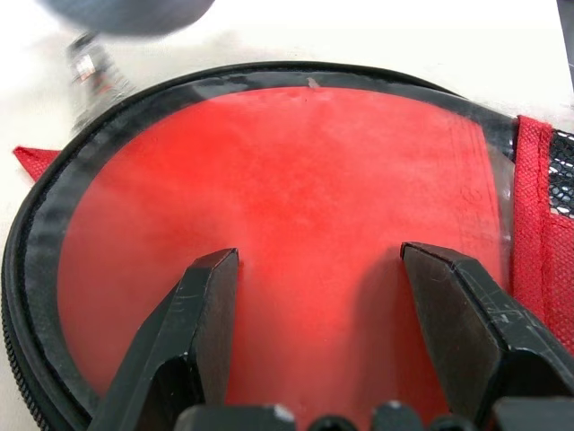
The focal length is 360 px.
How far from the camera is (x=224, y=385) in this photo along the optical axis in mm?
75

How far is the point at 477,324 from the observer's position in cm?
6.5

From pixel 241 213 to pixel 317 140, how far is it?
0.044 meters

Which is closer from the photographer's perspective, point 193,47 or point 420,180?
point 420,180

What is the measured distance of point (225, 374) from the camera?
0.077m

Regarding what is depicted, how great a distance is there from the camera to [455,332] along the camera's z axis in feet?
0.235

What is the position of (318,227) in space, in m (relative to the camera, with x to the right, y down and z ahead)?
(0.010, 0.003, 0.117)

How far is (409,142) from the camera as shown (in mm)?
136

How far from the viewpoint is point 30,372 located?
0.267ft

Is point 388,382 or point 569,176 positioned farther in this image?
point 569,176

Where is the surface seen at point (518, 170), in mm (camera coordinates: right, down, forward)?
(82, -17, 124)

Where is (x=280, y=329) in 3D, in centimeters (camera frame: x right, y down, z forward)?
(-0.2, 3.1, 9.8)

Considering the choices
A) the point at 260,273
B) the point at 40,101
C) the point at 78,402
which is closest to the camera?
the point at 78,402

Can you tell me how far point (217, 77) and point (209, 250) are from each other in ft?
0.273

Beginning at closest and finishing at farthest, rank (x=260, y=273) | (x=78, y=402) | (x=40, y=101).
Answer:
(x=78, y=402) < (x=260, y=273) < (x=40, y=101)

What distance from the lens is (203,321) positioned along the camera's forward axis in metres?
0.066

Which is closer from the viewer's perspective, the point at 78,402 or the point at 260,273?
the point at 78,402

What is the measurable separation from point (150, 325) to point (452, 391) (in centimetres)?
6.2

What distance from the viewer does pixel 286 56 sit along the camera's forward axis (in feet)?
0.586

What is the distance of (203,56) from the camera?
0.557 feet

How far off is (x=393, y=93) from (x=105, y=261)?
0.419 feet

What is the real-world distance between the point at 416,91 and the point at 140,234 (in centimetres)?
12.4

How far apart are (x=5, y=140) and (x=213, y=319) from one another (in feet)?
0.397
